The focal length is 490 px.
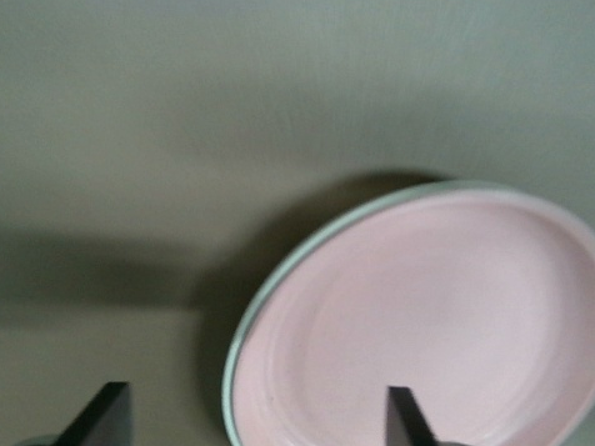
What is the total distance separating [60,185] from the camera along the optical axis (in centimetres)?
18.7

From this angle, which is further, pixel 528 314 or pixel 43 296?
pixel 528 314

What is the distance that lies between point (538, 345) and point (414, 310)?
0.08m

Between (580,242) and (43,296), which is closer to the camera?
(43,296)

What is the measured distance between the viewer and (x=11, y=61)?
0.17 m

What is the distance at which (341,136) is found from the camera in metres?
0.21

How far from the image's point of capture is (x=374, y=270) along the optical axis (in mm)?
227

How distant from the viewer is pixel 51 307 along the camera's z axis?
0.20m

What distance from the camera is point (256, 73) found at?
19.1 cm

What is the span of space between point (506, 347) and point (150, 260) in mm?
193

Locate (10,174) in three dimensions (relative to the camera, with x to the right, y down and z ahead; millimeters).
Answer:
(-109, -18, 181)

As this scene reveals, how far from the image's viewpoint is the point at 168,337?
22.6 cm

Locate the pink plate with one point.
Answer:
[435,341]

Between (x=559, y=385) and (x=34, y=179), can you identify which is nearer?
(x=34, y=179)

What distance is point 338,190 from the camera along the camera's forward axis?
8.68 inches

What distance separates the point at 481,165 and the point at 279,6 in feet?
0.40

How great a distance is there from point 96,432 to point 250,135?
0.12 metres

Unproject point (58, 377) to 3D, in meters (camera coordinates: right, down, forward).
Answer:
(-0.110, 0.071, 0.218)
